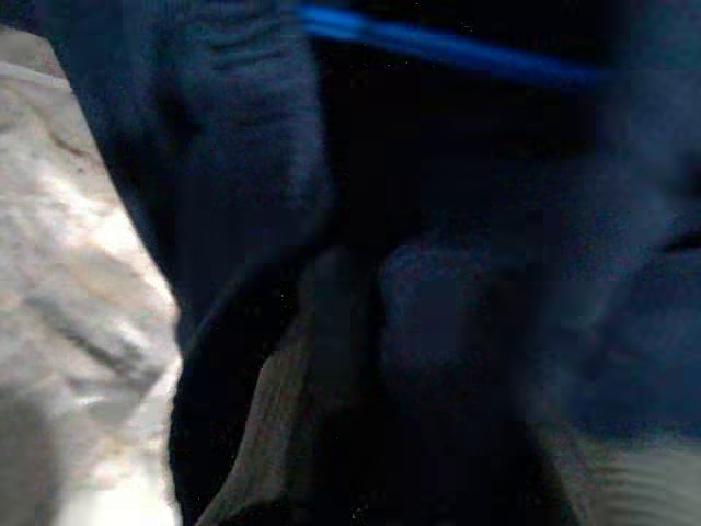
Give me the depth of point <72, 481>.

64 cm

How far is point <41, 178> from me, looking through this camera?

86 cm

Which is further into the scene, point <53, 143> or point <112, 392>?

Point <53, 143>

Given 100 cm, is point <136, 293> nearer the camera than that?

Yes

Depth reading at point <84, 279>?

80 cm

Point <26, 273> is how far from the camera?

77 cm

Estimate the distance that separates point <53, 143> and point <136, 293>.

38 cm

